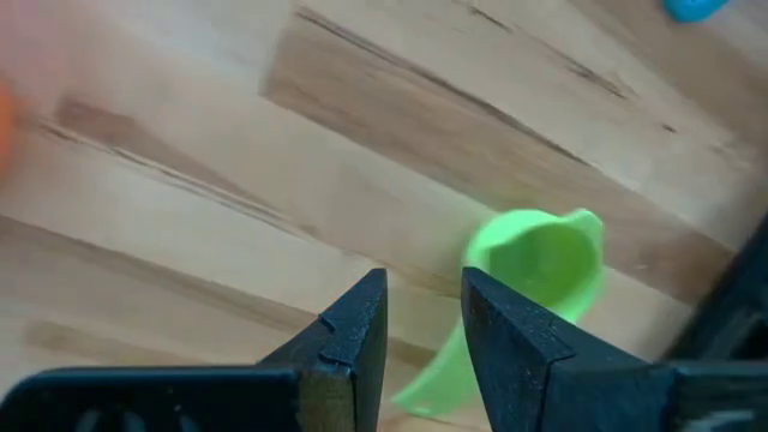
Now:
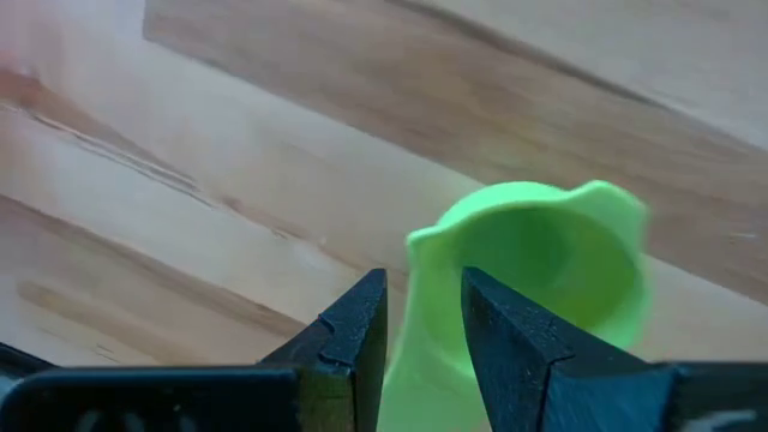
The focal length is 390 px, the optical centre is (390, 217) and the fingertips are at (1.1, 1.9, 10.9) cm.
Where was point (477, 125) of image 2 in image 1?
[490, 170]
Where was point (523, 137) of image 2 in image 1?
[520, 181]
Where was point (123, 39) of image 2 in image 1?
[238, 92]
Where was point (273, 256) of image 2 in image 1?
[336, 273]
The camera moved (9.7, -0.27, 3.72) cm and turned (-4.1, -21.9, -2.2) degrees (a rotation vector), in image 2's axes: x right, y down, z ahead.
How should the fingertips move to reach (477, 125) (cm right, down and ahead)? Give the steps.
Match in image 1: (490, 170)
Lens distortion: small
Corrected for the turn = (490, 170) rotated by (4.1, 21.9, 2.2) degrees = (682, 136)
Disparity in x = 682 - 477 = 205 px
Pixels from centre = 682 - 390 = 292 px
Depth = (focal length · move right - pixels from centre · move ahead) / disparity = (390 · 9.7 - 292 · 3.72) / 205 = (3783 - 1086.24) / 205 = 2696.76 / 205 = 13.2 cm
Right of the camera = (x - centre x) · depth / focal length = (477 - 390) · 13.2 / 390 = 2.9 cm
Down from the camera = (y - centre y) · depth / focal length = (125 - 217) · 13.2 / 390 = -3.1 cm
From the fingertips = (right, down, depth) - fingertips = (2.9, -3.1, 13.2) - (1.1, 1.9, 10.9) = (1.8, -5.0, 2.3) cm
Between the fingers? no
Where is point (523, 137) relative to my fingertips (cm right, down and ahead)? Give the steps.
Match in image 1: (520, 181)
Lens distortion: small
Corrected for the turn = (520, 181) rotated by (4.1, 21.9, 2.2) degrees = (726, 149)
Disparity in x = 726 - 523 = 203 px
Pixels from centre = 726 - 390 = 336 px
Depth = (focal length · move right - pixels from centre · move ahead) / disparity = (390 · 9.7 - 336 · 3.72) / 203 = (3783 - 1249.92) / 203 = 2533.08 / 203 = 12.5 cm
Right of the camera = (x - centre x) · depth / focal length = (523 - 390) · 12.5 / 390 = 4.3 cm
Down from the camera = (y - centre y) · depth / focal length = (137 - 217) · 12.5 / 390 = -2.6 cm
From the fingertips = (right, down, depth) - fingertips = (4.3, -2.6, 12.5) - (1.1, 1.9, 10.9) = (3.2, -4.5, 1.6) cm
Between the fingers? no
